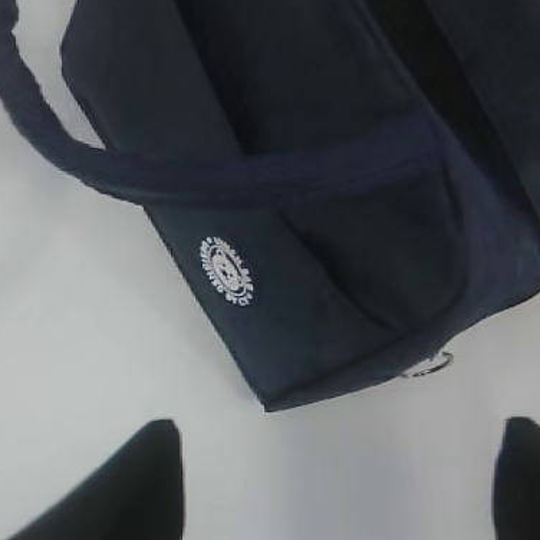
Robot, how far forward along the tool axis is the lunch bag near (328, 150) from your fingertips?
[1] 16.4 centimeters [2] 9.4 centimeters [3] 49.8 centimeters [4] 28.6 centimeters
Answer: [2]
